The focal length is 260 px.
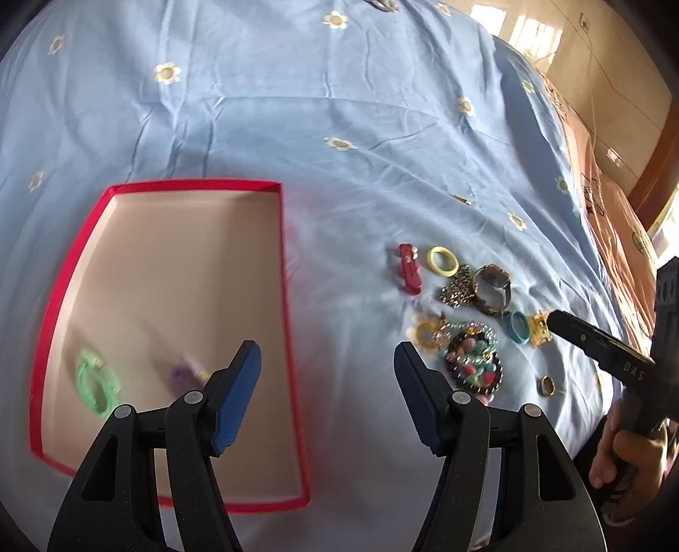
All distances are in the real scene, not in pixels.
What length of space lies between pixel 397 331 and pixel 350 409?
3.09 inches

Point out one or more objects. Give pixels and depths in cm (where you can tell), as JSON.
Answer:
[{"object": "light blue flower-print bedsheet", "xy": [339, 105], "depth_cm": 38.7}, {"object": "green coiled bracelet", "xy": [97, 384]}, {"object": "shallow red-rimmed cardboard tray", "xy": [71, 272]}]

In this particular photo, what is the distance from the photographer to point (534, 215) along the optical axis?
43.8cm

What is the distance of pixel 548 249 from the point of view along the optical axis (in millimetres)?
329

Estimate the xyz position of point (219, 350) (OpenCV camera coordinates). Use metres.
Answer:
(-0.079, 0.052, 0.176)

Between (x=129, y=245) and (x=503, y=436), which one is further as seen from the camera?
(x=129, y=245)

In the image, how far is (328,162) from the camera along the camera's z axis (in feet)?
1.082

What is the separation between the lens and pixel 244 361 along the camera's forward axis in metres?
0.091

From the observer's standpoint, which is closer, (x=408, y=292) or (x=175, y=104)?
(x=408, y=292)

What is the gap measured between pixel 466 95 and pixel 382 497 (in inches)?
26.52

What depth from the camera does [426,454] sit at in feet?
0.474

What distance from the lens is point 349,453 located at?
14.5 centimetres

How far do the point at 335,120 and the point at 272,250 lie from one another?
0.293 m

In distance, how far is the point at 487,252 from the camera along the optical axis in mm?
283

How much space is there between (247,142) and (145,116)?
0.202 m

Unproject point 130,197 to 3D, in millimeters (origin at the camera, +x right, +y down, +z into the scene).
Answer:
(-226, -94, 227)

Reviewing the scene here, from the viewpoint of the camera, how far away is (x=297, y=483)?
0.131 meters

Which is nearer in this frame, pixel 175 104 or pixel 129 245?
pixel 129 245
